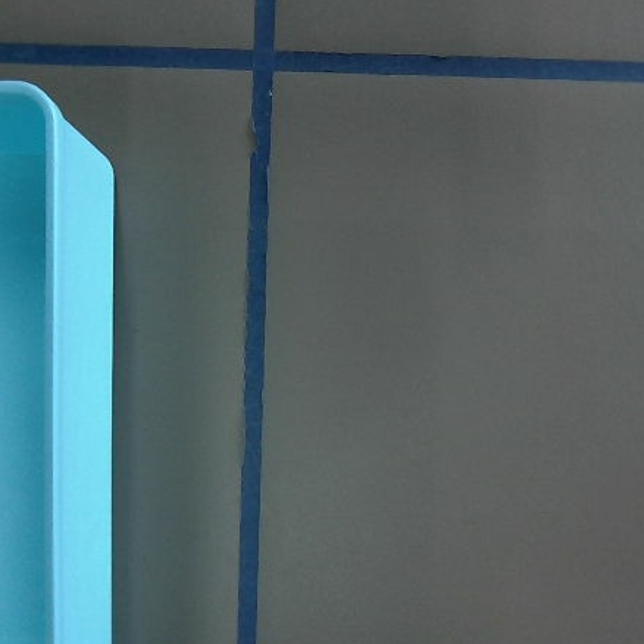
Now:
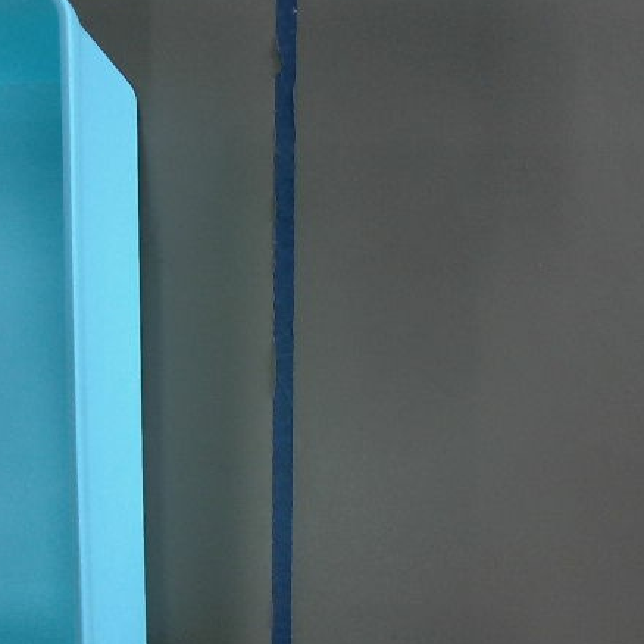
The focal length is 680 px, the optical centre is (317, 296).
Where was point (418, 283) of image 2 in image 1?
[383, 356]
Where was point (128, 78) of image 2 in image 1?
[107, 155]
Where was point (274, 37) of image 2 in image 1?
[250, 117]
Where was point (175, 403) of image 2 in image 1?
[144, 469]
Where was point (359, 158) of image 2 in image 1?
[329, 235]
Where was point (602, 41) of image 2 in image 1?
[559, 134]
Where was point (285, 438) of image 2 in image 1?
[252, 504]
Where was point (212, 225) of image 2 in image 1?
[185, 296]
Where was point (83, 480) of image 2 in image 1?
[56, 565]
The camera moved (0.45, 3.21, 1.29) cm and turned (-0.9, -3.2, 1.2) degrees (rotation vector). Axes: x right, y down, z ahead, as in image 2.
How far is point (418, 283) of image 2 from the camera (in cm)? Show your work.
Same point in image 1: (383, 356)
Lens distortion: small
Corrected for the turn = (383, 356) rotated by (0.9, 3.2, -1.2) degrees = (423, 344)
Shift in y = 344 - 283 = 61 px
Pixels from centre = 344 - 296 = 48 px
Depth = (focal length * move down - pixels from centre * move ahead) / shift = (680 * 3.21 - 48 * 1.29) / 61 = (2182.8 - 61.92) / 61 = 2120.88 / 61 = 34.8 cm
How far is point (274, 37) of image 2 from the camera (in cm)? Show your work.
Same point in image 1: (250, 117)
Lens distortion: small
Corrected for the turn = (250, 117) rotated by (0.9, 3.2, -1.2) degrees = (284, 107)
Shift in y = 107 - 37 = 70 px
Pixels from centre = 107 - 296 = -189 px
Depth = (focal length * move down - pixels from centre * move ahead) / shift = (680 * 3.21 - (-189) * 1.29) / 70 = (2182.8 - (-243.81)) / 70 = 2426.61 / 70 = 34.7 cm
